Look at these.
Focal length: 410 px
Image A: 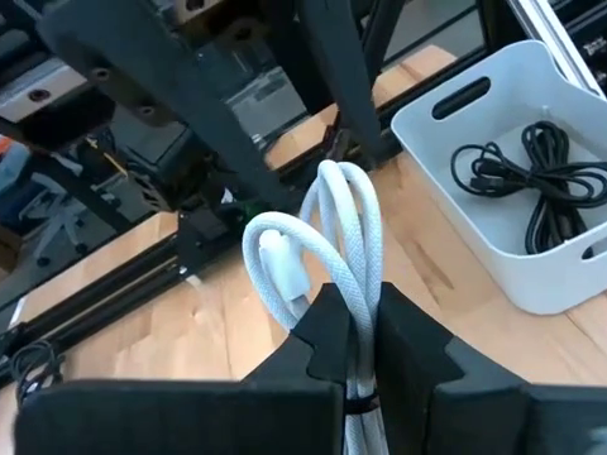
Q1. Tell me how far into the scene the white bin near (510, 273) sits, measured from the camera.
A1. 9.2in

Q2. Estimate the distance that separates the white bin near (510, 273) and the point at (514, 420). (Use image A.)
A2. 8.7in

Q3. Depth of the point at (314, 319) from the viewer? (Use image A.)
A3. 3.2in

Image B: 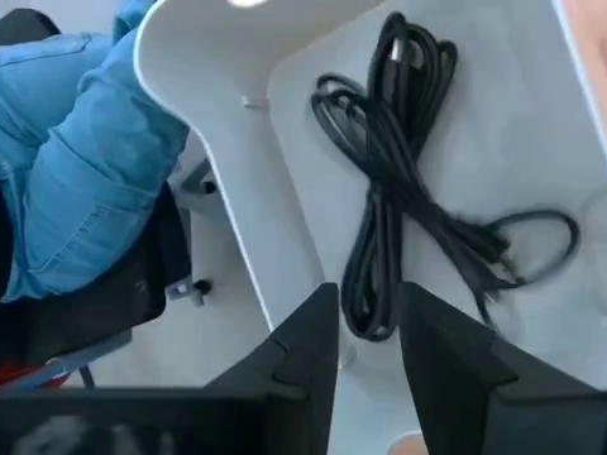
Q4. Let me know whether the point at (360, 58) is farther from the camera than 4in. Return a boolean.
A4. True

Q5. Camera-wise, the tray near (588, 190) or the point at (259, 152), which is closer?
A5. The tray near (588, 190)

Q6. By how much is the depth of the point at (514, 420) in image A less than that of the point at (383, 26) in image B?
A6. 5.7in

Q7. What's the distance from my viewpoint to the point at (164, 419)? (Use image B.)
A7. 1.4in

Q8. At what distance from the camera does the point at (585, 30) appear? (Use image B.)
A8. 6.1in

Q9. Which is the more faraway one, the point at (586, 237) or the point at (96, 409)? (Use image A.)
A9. The point at (586, 237)

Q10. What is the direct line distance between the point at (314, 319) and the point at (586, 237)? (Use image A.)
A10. 7.4in

